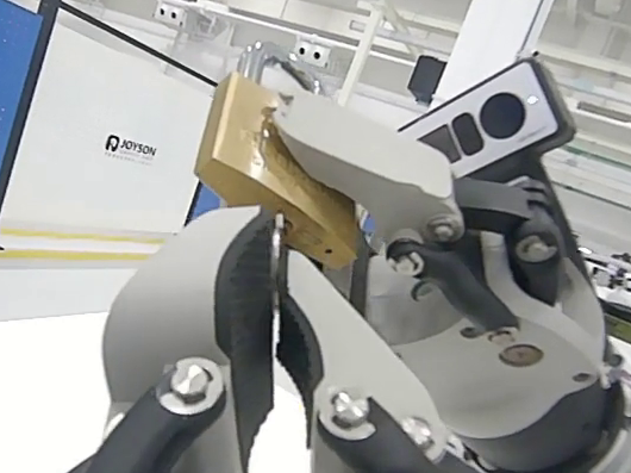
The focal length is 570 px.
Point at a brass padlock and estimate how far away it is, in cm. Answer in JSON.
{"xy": [244, 163], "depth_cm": 12.0}
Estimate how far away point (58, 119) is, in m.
2.689
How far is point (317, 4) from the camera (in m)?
6.370
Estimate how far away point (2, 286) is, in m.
2.227
